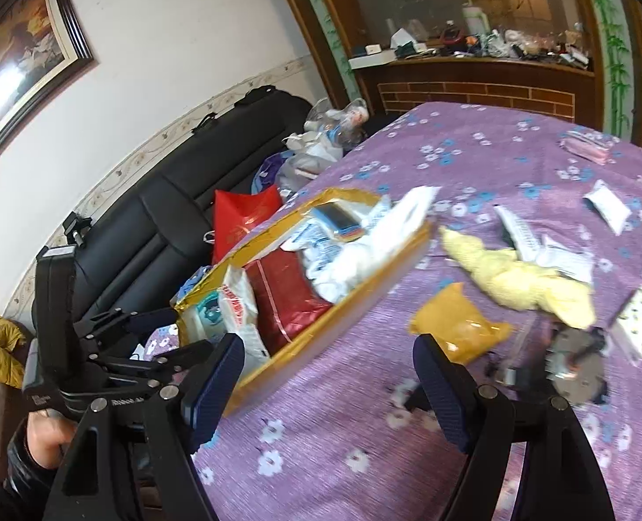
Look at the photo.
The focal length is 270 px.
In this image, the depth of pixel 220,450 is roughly 0.20 m.
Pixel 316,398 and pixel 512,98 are 1.20 m apart.
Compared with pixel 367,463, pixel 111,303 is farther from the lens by 0.71 m.
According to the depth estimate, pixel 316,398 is 0.22 m from the camera.
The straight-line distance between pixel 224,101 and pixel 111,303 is 1.15 m.
